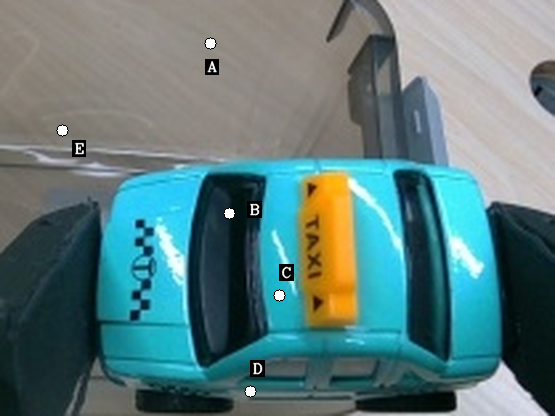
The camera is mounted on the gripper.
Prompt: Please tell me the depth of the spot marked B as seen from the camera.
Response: 8.7cm

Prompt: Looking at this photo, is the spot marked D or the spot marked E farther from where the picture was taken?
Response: the spot marked E

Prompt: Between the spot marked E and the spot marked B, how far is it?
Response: 25.5cm

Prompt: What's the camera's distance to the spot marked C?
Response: 7.9cm

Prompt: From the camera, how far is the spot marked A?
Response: 25.1cm

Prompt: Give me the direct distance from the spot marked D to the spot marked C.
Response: 1.6cm

